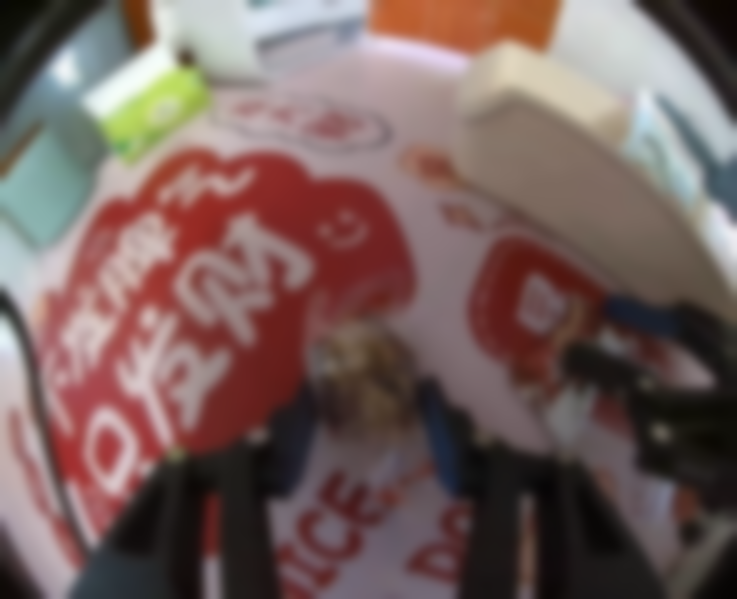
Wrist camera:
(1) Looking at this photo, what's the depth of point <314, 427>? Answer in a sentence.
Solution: The scene depth at point <314, 427> is 9.7 cm.
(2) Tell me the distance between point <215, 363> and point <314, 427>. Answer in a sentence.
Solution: As the crow flies, point <215, 363> to point <314, 427> is 6.7 cm.
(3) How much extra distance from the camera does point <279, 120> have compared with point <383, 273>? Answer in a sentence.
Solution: Along the optical axis, point <279, 120> is offset behind point <383, 273> by 6.2 cm.
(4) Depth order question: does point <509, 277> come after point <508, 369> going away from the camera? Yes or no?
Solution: Yes
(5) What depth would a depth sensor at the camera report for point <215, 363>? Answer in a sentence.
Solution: Along the camera's viewing axis, point <215, 363> is 12.8 cm out.
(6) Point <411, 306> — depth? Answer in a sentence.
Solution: As far as I can tell, point <411, 306> is 14.3 cm from the camera.
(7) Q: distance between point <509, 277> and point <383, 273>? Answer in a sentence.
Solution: The actual distance between point <509, 277> and point <383, 273> is close to 7.5 cm.
